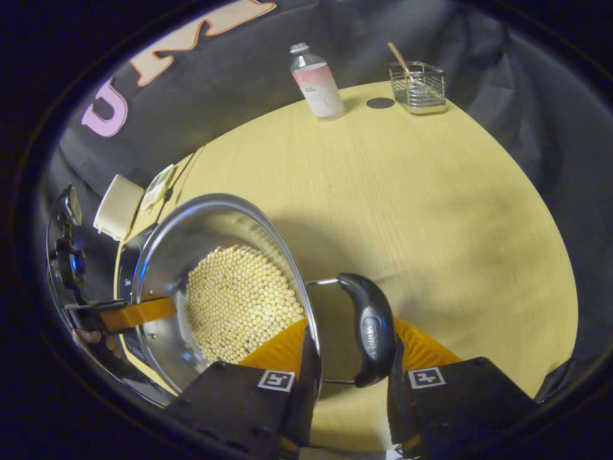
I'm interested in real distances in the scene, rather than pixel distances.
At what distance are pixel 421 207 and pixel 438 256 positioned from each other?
6.6 cm

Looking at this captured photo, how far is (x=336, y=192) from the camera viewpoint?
254 millimetres

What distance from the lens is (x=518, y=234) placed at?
0.13 metres

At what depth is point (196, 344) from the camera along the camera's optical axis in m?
0.21

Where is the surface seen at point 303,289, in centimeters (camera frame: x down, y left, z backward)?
(4.0, 0.3, -11.7)

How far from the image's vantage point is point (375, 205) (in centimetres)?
22.4

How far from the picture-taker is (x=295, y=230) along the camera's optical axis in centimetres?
25.3

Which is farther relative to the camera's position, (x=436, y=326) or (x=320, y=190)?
(x=320, y=190)

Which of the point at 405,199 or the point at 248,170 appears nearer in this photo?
the point at 405,199

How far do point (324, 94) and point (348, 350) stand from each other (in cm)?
41.9

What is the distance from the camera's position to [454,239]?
6.59 inches

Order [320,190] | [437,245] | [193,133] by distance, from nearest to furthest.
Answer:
[437,245] < [320,190] < [193,133]

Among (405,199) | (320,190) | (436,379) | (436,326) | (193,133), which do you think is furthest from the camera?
(193,133)

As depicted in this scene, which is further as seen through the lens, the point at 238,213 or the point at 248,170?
the point at 248,170

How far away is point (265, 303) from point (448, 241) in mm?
201

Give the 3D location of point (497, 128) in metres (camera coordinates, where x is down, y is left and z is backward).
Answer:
(-0.396, -0.586, -0.359)

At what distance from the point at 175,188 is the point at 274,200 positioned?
39.1cm

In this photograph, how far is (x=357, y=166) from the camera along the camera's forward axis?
0.26 m

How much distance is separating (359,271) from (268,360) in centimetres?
14.0

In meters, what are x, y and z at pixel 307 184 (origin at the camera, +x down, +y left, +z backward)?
(-0.071, 0.000, -0.280)

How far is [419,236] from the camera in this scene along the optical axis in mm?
186

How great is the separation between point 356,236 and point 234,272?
149mm

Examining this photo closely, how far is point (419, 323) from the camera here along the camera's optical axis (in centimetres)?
14.9
